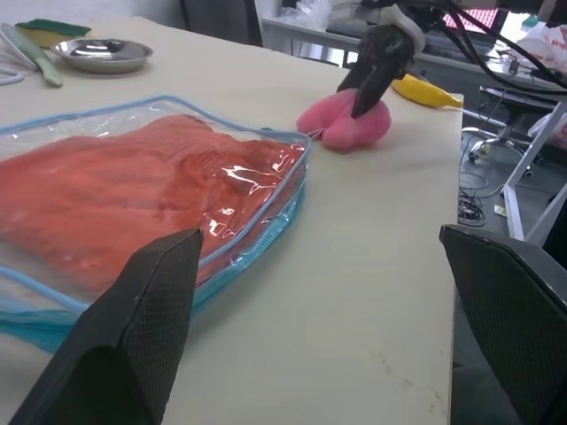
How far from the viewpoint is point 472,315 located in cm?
8.5

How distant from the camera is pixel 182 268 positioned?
8.3cm

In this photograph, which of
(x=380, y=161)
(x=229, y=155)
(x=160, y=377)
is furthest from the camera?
(x=380, y=161)

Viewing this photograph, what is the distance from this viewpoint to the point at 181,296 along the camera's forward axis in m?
0.081

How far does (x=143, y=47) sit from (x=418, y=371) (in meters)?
0.614

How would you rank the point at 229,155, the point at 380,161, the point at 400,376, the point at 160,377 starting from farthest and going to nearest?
the point at 380,161, the point at 229,155, the point at 400,376, the point at 160,377

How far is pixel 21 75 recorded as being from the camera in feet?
1.514

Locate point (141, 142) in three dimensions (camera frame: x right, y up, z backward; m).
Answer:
(-0.116, 0.058, -0.284)

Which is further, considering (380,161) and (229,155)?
(380,161)

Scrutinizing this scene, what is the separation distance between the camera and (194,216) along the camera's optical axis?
0.743 feet

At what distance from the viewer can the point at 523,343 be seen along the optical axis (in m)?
0.067

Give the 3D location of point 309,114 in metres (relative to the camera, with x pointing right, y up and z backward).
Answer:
(0.030, 0.115, -0.407)

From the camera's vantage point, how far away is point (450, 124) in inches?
21.97

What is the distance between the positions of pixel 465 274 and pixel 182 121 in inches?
11.64

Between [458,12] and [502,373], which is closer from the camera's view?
[502,373]

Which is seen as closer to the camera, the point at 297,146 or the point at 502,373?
the point at 502,373

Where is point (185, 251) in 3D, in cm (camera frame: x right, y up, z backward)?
(-2.4, -1.0, -8.7)

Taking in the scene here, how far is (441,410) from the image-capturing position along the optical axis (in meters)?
0.179

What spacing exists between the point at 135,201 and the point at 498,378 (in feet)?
0.709

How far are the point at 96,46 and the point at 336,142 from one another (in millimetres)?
457

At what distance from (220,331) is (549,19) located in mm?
411

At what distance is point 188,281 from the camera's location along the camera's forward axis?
87 millimetres

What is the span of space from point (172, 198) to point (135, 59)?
40.1 cm
